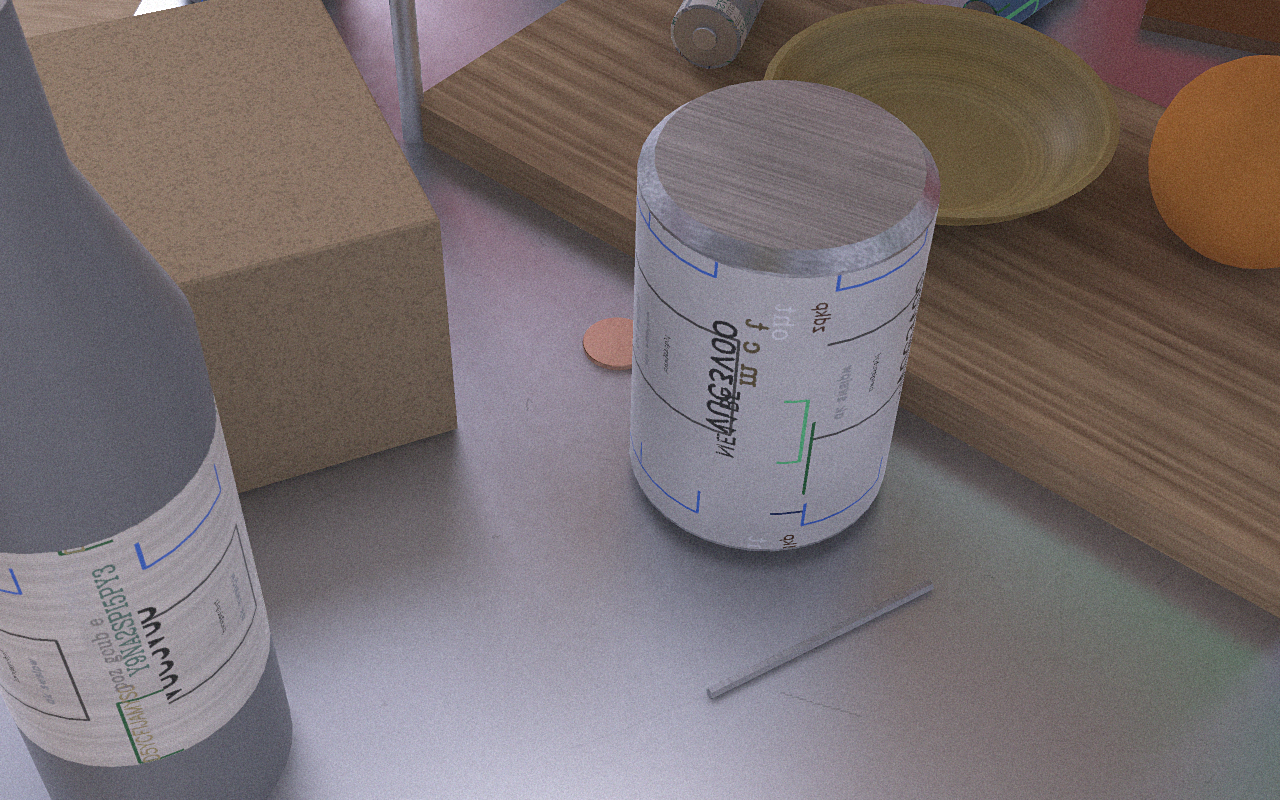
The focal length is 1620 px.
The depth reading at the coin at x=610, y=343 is 50.2 centimetres.
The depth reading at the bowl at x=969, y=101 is 56.3 centimetres.
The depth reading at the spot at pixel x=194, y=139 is 43.9 centimetres.
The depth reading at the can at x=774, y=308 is 37.8 centimetres.
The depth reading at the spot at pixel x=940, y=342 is 48.6 centimetres.
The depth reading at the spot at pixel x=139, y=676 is 33.3 centimetres.
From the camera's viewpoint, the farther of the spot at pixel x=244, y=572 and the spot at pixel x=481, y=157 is the spot at pixel x=481, y=157.
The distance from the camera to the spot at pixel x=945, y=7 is 57.0 centimetres.
